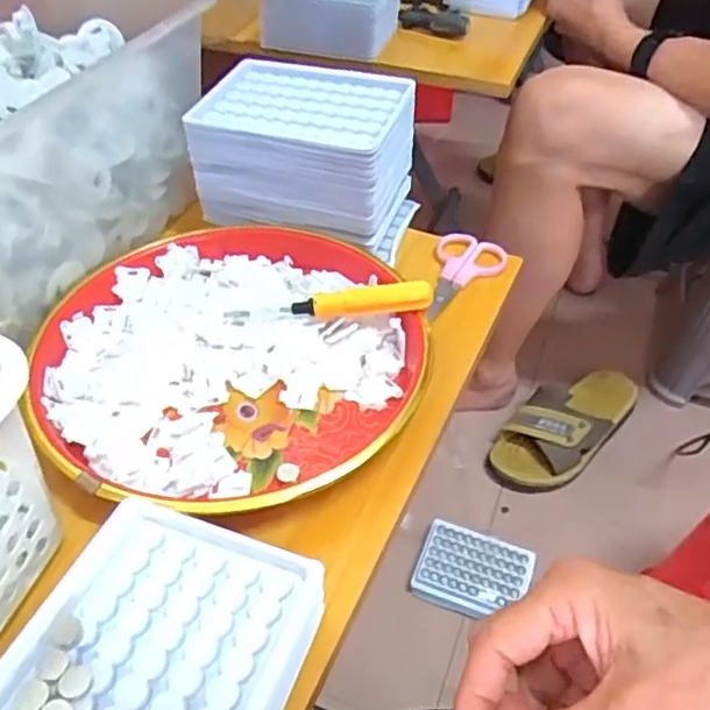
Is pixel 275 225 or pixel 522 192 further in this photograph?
pixel 522 192

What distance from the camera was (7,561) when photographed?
28.6 centimetres

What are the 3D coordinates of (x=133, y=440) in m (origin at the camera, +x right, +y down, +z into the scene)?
(-0.114, 0.044, 0.357)

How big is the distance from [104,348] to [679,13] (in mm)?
1099

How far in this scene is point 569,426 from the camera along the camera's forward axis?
0.935 meters

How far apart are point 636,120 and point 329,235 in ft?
1.370

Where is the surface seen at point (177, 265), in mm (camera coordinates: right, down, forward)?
(-117, -59, 457)

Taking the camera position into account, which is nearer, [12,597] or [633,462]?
[12,597]

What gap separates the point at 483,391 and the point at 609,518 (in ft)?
0.781

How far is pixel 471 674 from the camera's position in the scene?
0.833ft

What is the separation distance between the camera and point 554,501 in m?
0.919

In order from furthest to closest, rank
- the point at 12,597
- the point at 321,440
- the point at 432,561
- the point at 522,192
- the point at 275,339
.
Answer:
the point at 432,561
the point at 522,192
the point at 275,339
the point at 321,440
the point at 12,597

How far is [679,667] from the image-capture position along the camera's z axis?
0.225m

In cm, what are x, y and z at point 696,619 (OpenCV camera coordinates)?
(11.6, 9.0, 23.5)

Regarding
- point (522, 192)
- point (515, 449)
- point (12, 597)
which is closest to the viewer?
point (12, 597)

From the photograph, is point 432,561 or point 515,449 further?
point 515,449

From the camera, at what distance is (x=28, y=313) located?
41.5 centimetres

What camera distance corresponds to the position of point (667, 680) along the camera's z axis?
0.735 feet

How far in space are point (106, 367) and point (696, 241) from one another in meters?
0.707

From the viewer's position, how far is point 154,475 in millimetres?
346

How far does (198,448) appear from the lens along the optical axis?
354 millimetres

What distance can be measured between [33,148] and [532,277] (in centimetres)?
58.8

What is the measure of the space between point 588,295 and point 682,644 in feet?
3.375
